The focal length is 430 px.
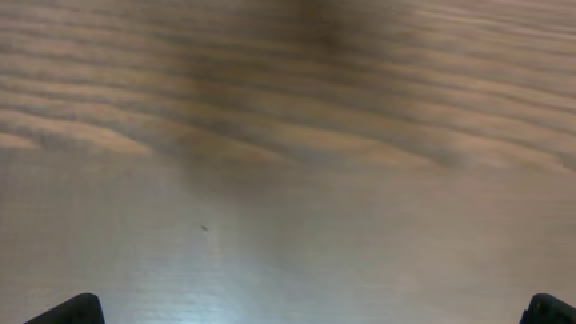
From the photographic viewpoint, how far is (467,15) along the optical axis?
0.857ft

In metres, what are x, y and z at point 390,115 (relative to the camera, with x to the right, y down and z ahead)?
(0.060, -0.027, 0.252)

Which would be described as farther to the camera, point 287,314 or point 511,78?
point 511,78

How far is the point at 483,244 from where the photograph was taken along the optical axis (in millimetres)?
249

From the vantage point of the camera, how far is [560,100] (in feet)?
0.853

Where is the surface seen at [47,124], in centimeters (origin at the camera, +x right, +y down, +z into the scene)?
(-13.0, -2.0, 24.0)

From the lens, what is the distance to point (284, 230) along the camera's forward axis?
0.795ft

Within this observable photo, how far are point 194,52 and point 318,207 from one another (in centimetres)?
11.2

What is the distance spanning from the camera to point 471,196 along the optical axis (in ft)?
0.823

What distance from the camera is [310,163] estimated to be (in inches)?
9.71

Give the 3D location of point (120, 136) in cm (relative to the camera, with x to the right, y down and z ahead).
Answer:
(-9.1, -1.4, 24.1)

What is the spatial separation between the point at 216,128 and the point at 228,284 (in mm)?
86

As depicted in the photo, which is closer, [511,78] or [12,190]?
[12,190]

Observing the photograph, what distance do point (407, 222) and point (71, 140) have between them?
19.2 cm

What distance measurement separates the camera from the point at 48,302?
0.231 m

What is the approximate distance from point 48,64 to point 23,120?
33mm

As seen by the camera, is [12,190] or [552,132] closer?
[12,190]

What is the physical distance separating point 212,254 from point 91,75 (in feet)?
0.390

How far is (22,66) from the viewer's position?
9.51 inches

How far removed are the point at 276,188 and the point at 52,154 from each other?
12.2cm

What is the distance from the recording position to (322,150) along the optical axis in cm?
24.8
